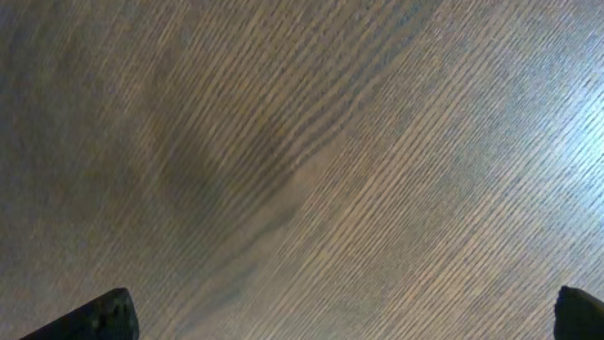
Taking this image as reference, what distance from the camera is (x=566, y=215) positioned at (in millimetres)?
186

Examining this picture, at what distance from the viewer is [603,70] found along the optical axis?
16.9cm

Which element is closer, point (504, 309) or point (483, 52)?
point (483, 52)

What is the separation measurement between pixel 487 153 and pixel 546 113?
31mm

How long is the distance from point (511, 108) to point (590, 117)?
3.5 cm

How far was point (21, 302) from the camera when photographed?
247 mm

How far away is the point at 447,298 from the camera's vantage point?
0.673ft

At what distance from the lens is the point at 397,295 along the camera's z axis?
8.23 inches

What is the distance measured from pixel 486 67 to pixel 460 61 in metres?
0.012

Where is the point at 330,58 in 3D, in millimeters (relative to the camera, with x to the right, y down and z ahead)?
(13, -50, 187)

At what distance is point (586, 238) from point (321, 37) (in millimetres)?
156

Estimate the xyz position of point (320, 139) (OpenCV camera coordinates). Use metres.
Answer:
(0.009, -0.014, 0.197)

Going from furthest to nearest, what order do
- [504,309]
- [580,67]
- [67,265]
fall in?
[67,265] → [504,309] → [580,67]

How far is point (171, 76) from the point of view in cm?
20.2

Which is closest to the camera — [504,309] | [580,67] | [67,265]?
[580,67]

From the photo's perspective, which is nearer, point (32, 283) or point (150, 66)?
point (150, 66)

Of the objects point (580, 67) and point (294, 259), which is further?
point (294, 259)

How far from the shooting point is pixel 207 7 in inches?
7.53

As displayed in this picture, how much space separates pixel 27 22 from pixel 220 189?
0.122 metres

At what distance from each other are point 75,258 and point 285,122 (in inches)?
5.42

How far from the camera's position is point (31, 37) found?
209 mm

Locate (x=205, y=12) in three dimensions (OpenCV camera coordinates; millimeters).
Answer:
(-43, -72, 192)

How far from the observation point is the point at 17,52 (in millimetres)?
212
